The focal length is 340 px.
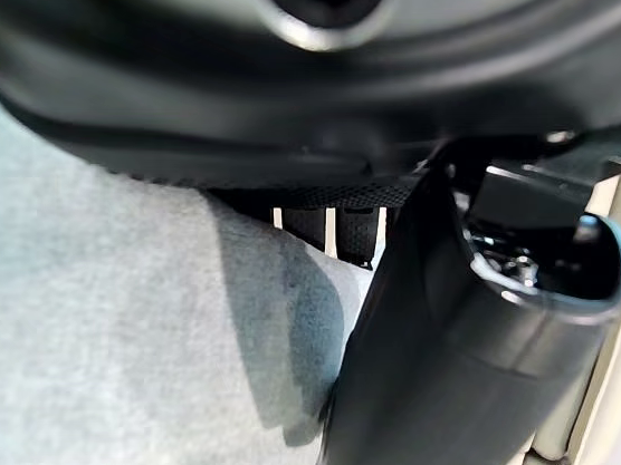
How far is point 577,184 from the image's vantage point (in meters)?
0.066

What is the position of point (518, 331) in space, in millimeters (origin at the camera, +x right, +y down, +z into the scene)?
(37, 18, 57)

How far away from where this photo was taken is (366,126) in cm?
5.6

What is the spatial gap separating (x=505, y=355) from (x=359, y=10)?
62mm

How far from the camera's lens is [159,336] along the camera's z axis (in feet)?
0.239

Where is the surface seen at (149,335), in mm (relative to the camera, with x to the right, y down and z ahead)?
(-33, 21, 72)

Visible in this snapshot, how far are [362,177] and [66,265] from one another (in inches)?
2.33

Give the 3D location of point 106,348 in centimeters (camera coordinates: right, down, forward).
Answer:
(-3.8, 2.2, 6.6)

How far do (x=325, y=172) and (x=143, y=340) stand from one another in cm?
5.0

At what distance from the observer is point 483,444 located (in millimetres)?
71

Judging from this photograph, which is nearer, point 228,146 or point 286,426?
point 228,146

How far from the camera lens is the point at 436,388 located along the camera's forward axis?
68 millimetres

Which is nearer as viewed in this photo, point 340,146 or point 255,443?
point 340,146

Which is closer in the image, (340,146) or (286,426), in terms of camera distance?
(340,146)

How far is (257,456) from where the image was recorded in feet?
0.276

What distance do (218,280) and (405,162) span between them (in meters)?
0.051

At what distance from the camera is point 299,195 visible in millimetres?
83

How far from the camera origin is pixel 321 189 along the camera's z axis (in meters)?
0.081

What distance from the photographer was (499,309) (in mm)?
57
